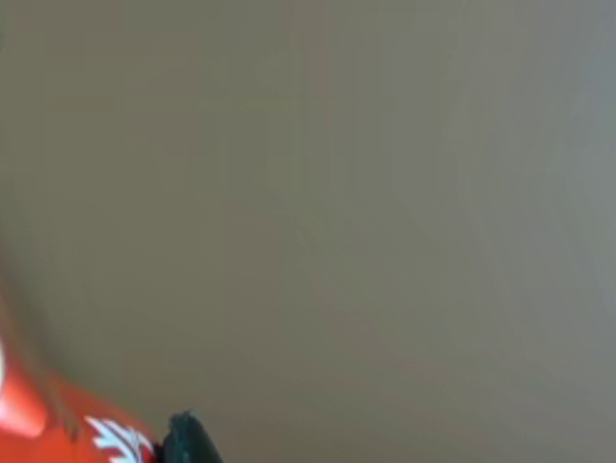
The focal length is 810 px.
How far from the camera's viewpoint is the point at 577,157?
29.7 cm

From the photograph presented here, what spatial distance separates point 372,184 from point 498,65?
64 mm

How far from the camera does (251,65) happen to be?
269 millimetres

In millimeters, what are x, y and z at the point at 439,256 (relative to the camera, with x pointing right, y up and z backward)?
(49, -9, -338)

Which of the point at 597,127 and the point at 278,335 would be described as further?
the point at 278,335

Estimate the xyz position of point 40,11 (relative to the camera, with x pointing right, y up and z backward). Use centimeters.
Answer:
(-8.8, 7.3, -25.2)

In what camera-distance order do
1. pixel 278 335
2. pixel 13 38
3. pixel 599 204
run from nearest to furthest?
1. pixel 13 38
2. pixel 599 204
3. pixel 278 335

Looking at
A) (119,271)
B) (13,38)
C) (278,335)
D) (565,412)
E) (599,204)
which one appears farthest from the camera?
(565,412)

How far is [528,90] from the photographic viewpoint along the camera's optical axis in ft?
0.903

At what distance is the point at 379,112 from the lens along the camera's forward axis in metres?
0.283

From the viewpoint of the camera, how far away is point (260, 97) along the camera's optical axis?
27.9 cm

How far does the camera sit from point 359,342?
1.264 ft

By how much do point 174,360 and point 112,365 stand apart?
0.035 meters

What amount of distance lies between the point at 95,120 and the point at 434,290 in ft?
0.517

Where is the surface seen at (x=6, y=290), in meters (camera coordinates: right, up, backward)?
(-0.139, -0.029, -0.358)

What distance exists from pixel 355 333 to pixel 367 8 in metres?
0.171

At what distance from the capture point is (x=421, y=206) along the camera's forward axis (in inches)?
12.50

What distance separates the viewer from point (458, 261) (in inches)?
13.40

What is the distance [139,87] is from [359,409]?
8.78 inches

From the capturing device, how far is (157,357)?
16.04 inches

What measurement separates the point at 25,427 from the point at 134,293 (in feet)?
0.999

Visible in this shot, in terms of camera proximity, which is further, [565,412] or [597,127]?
[565,412]

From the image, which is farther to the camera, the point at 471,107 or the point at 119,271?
the point at 119,271
